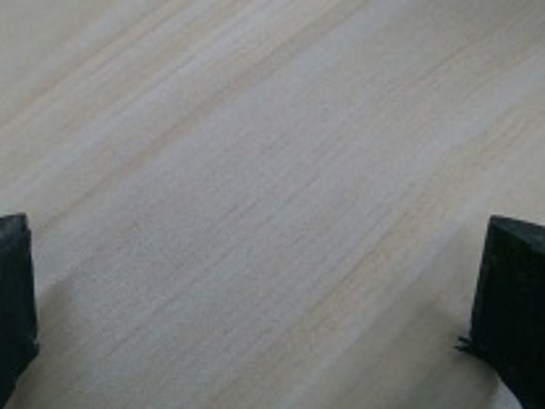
What distance is point (355,32) from the camera at, in centimetres? A rough figure will do.
14 cm
Work out how far point (61,53) is from the camera's viewpoint. Use centimetres. A rough figure will do.
13 cm
How far back from the lens is point (247,66), in centimetres? A rough figure will do.
13 cm
Would you say point (336,32) or point (79,242) is farther from the camera?
point (336,32)
How far does point (69,226) lie from the point of view of this shot, in centimetres? A rough figure will do.
11 cm
